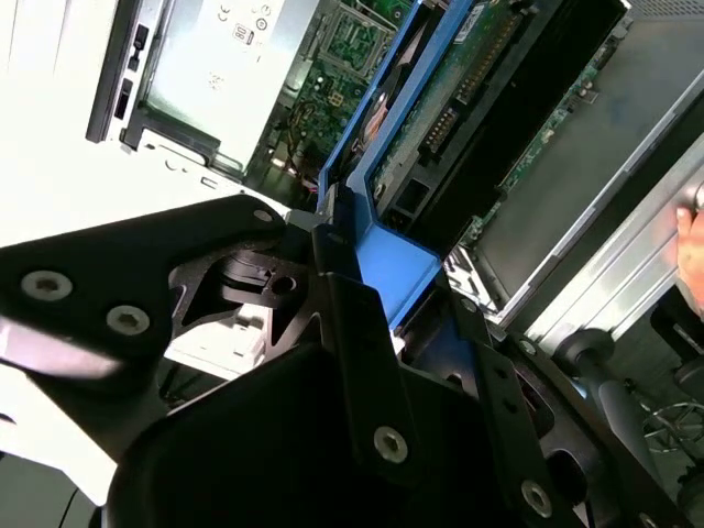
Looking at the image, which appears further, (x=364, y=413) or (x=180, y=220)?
(x=180, y=220)

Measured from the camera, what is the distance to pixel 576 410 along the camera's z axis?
10.4cm

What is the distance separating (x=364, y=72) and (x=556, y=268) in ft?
0.795

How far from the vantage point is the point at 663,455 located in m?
1.770

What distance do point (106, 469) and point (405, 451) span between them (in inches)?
1.71

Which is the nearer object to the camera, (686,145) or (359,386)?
(359,386)

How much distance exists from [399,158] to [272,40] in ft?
0.589

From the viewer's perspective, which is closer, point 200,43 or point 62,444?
point 62,444

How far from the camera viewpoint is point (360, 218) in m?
0.136

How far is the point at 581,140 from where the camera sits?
1.295ft

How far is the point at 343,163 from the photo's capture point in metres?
0.209

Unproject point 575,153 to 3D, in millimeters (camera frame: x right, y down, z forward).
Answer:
(204, -98, 391)

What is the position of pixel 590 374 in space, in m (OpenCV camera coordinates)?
(0.315, 0.148, 0.568)

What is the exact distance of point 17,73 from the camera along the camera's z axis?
419 mm

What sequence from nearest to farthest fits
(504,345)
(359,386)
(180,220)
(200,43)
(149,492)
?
(149,492), (359,386), (180,220), (504,345), (200,43)

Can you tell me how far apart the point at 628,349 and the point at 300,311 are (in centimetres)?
188.9

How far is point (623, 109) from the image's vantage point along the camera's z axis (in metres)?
0.359

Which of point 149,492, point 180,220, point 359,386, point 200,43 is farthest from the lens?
point 200,43

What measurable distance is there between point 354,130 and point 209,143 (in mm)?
124

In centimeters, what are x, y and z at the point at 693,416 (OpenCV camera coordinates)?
(134.7, 60.8, 169.1)

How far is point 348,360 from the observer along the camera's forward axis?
0.077m

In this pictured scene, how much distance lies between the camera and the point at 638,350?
1.635m
